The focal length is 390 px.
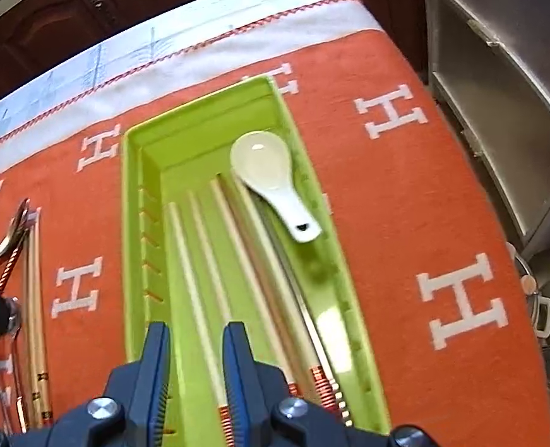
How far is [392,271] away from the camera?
8.61 inches

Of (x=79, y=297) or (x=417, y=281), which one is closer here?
(x=417, y=281)

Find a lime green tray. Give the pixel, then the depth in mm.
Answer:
(137, 240), 227 mm

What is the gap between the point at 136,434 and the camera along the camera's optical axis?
0.221 feet

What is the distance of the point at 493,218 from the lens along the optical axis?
0.713 ft

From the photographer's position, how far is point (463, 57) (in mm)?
788

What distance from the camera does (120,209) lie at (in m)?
0.295

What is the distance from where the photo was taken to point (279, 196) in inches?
9.24

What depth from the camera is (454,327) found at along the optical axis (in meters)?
0.192

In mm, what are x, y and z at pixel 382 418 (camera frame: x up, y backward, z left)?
(-77, -139, -47)

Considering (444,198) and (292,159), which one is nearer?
(444,198)

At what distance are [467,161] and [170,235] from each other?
21.5 centimetres

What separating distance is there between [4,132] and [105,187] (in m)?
0.277

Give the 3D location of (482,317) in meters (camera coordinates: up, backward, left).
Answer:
(-0.050, -0.190, -0.118)

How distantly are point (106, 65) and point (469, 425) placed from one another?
51.9 cm

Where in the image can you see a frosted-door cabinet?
[509,38]

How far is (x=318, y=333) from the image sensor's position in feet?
0.678

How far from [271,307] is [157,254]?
0.276 feet

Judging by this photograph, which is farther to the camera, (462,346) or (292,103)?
(292,103)

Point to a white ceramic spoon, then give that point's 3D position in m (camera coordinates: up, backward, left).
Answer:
[269, 171], at (0.035, -0.259, 0.003)
